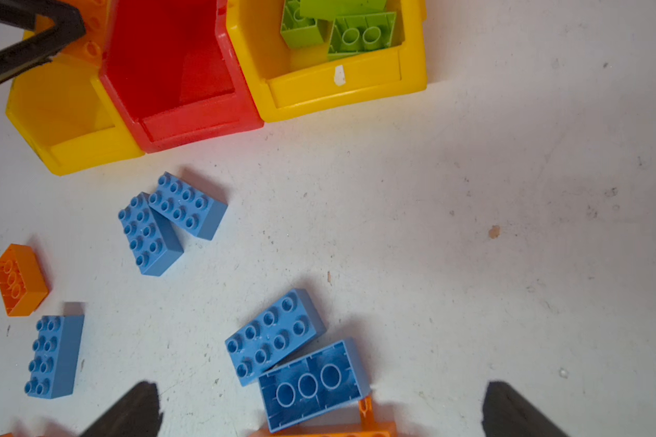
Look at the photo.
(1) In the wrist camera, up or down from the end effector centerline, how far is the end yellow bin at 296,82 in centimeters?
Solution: up: 4.8
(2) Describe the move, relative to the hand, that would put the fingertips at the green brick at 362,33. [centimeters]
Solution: right: 2.8, then up: 7.7, then forward: 23.2
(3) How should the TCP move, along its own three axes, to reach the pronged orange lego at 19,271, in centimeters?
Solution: left: 30.3, then down: 12.4, then forward: 21.7
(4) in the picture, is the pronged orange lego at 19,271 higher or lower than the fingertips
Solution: higher
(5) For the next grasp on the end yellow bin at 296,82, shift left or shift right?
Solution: left
